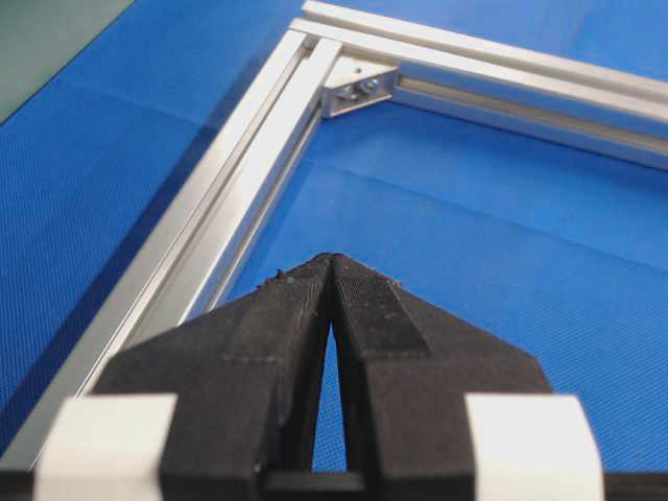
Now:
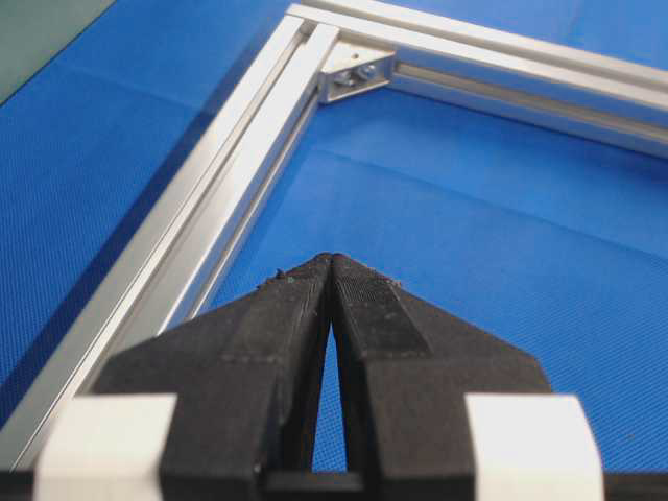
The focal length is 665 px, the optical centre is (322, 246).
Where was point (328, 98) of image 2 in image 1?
[331, 113]
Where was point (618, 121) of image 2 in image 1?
[622, 134]
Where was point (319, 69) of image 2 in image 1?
[322, 84]
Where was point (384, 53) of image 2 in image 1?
[387, 68]
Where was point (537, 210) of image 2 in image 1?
[541, 224]
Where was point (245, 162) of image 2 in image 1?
[249, 178]
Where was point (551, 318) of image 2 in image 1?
[558, 334]
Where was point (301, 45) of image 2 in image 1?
[303, 60]
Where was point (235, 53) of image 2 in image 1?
[238, 69]
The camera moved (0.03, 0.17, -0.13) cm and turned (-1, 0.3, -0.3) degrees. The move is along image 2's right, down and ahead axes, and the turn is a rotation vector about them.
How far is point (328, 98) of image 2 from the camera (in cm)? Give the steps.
Same point in image 1: (331, 113)
Lens distortion: small
With the camera's turn undone = (331, 113) rotated by (1, -0.3, 0.3) degrees = (328, 101)
Parallax in y = 101 − 98 = 3 px, too small to triangulate
Estimated depth ≈ 32.4 cm
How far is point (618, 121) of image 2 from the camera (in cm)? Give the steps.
Same point in image 1: (622, 134)
Lens distortion: small
With the camera's turn undone = (622, 134) rotated by (1, -0.3, 0.3) degrees = (619, 124)
Parallax in y = 124 − 121 = 3 px, too small to triangulate
Estimated depth ≈ 31.7 cm
